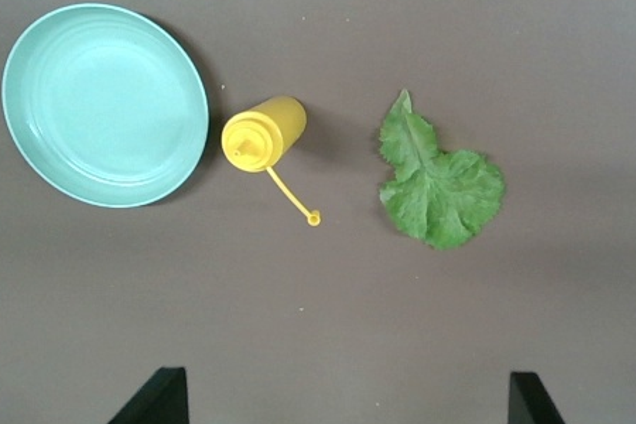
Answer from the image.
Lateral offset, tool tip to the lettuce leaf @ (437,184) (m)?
right by 0.064
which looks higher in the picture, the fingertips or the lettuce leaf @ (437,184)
the lettuce leaf @ (437,184)
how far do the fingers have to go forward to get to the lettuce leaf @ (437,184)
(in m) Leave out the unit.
0.403
